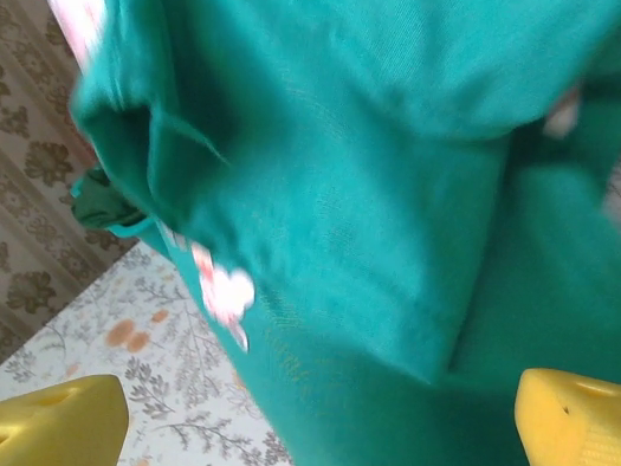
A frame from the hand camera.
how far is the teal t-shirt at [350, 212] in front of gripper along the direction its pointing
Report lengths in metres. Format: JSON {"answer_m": 0.046}
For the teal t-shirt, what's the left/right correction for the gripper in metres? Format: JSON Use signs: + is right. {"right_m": 0.009}
